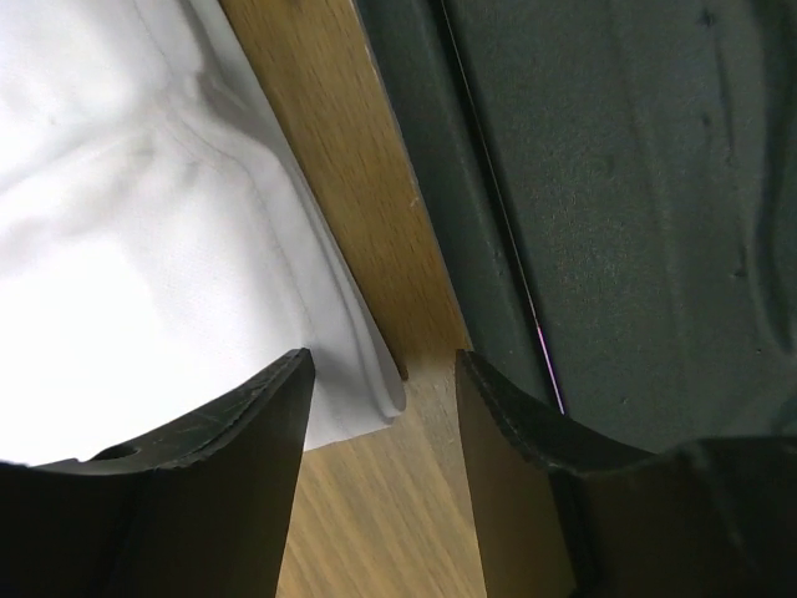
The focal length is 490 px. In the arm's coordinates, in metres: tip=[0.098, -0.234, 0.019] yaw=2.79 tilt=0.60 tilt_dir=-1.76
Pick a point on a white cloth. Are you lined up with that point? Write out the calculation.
White cloth: pixel (169, 256)
Where the gripper would land, going straight down: (386, 349)
Offset right in the picture ≈ -0.068 m
Offset up in the picture ≈ 0.031 m
Picture right, in the arm's axes = (cos(yaw), sin(yaw)) = (cos(2.79), sin(2.79)) = (-0.939, 0.344)
Picture up, in the arm's axes = (-sin(yaw), cos(yaw)) = (-0.344, -0.939)
Move = offset right × picture right + offset up × picture up = -0.068 × (-0.939, 0.344) + 0.031 × (-0.344, -0.939) = (0.053, -0.053) m
Target = tip + move = (0.098, -0.234) + (0.053, -0.053) = (0.151, -0.287) m
Length of the move = √(0.053² + (-0.053)²) = 0.075 m
Lined up (within 0.02 m)? 0.075 ≥ 0.02, so no
